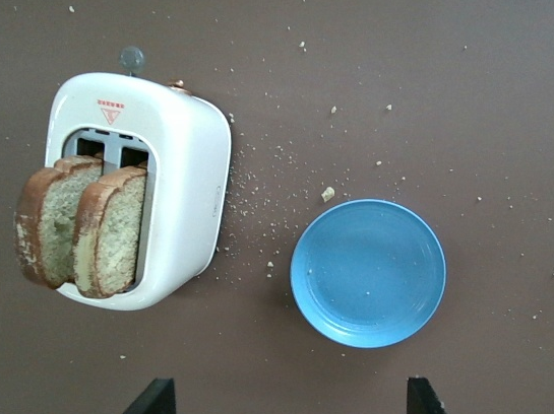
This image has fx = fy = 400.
In the real world, how wide is the blue plate? A rough figure will do. Write numbers in words.
eight inches
